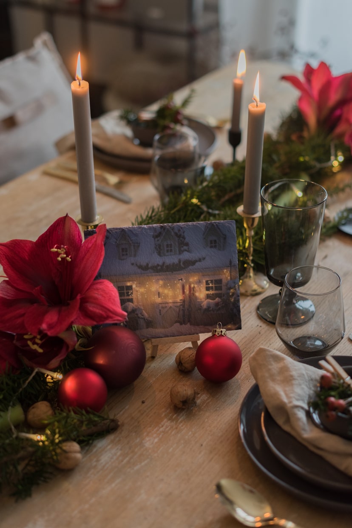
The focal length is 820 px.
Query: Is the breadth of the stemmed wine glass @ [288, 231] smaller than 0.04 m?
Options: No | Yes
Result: No
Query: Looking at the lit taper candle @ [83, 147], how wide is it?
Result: 0.02 m.
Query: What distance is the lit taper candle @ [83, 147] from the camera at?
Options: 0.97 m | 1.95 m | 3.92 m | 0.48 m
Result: 0.97 m
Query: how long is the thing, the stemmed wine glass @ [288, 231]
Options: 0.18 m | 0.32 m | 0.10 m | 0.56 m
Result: 0.18 m
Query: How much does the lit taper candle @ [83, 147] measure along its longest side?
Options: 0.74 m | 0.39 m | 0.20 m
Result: 0.20 m
